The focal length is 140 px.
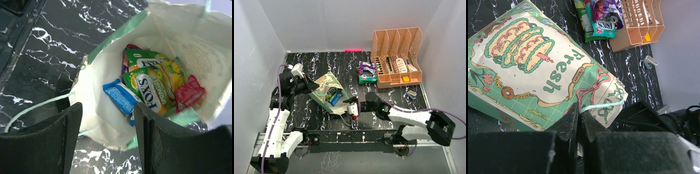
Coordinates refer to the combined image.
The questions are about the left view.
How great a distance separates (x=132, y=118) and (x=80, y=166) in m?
0.131

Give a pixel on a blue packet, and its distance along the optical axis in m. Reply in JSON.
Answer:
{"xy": [121, 98], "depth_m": 0.301}

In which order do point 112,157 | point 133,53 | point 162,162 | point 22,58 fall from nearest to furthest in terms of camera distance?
point 162,162, point 22,58, point 112,157, point 133,53

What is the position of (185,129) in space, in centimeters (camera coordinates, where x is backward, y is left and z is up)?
(-7.4, -3.6, -2.1)

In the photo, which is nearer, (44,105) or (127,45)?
(44,105)

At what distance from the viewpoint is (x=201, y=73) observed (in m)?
0.295

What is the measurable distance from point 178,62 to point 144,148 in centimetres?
30.4

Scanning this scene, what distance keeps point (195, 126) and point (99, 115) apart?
0.435 meters

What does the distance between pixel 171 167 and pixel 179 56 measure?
1.109 feet

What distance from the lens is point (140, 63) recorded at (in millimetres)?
355

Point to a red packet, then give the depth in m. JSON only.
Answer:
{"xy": [190, 94], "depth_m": 0.311}

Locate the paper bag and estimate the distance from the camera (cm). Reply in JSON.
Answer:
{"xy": [105, 123], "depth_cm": 26.8}

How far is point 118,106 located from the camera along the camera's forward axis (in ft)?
0.992

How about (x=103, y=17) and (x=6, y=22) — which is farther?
(x=103, y=17)

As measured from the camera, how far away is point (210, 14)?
0.153m

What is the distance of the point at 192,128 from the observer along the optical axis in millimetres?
526

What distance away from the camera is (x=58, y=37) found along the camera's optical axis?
0.293 meters

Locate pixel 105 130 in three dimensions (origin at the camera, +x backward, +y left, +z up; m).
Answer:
(-0.251, 0.019, -0.074)

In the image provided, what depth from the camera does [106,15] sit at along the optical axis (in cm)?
39.9

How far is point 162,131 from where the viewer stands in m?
0.072
